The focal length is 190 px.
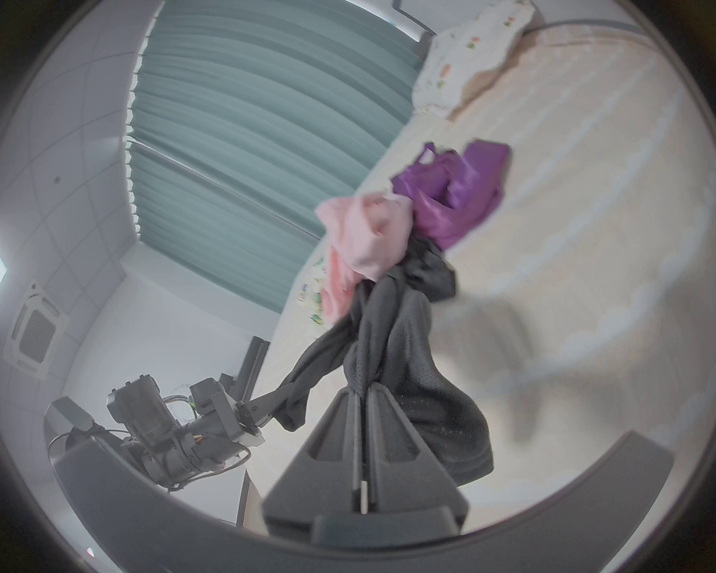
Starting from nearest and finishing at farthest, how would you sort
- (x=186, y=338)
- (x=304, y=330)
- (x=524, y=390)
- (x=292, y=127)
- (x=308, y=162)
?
(x=524, y=390)
(x=304, y=330)
(x=292, y=127)
(x=308, y=162)
(x=186, y=338)

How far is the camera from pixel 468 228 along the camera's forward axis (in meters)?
0.197

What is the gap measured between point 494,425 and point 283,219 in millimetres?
1921

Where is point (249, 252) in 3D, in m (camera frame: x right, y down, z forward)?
(-1.247, -0.396, 2.046)

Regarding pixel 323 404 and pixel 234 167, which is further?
pixel 234 167

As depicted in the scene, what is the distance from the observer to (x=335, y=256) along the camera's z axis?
286mm

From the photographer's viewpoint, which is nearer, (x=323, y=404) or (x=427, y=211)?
(x=427, y=211)

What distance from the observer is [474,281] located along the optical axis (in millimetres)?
170

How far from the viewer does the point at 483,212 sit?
182mm

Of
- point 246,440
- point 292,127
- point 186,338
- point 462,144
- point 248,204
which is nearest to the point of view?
point 246,440

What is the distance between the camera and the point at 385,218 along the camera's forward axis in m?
0.227

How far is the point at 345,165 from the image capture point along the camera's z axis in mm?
1314

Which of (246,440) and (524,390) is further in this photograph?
(246,440)

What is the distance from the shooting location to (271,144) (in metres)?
1.190

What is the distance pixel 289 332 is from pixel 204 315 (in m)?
2.327

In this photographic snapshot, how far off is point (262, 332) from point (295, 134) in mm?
2470

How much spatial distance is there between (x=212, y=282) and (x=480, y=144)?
322.4cm

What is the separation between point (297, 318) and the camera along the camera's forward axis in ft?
2.669

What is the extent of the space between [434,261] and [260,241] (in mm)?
2090

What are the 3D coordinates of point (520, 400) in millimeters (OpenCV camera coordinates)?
(108, 75, 92)

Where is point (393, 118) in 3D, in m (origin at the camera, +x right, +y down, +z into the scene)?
(0.243, -1.141, 1.040)

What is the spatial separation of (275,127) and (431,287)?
161.7cm

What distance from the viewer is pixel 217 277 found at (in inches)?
95.62
